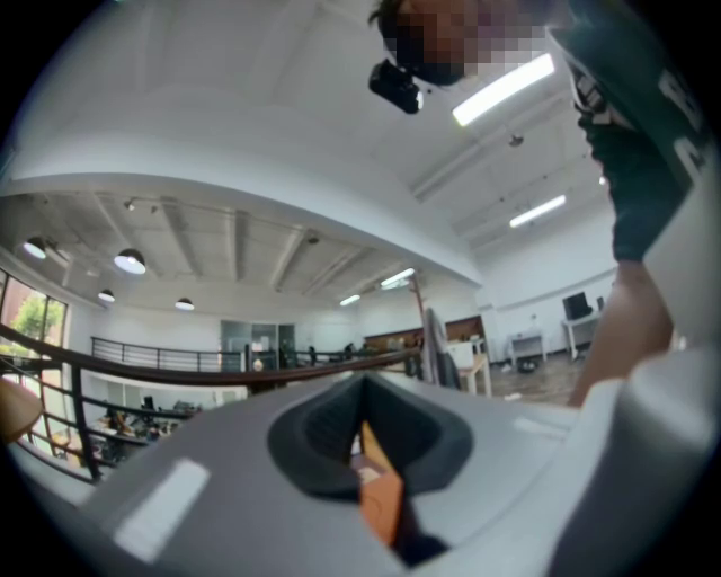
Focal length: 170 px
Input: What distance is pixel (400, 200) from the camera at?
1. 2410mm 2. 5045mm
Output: 1. 2410mm
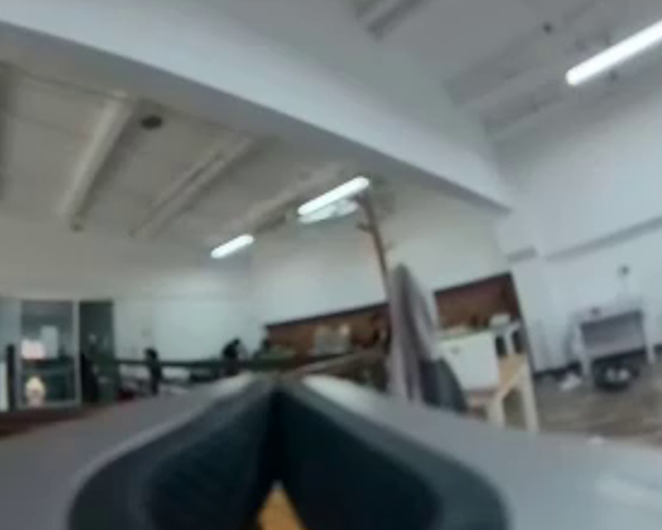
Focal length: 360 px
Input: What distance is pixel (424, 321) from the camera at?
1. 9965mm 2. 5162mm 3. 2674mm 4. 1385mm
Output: 4. 1385mm
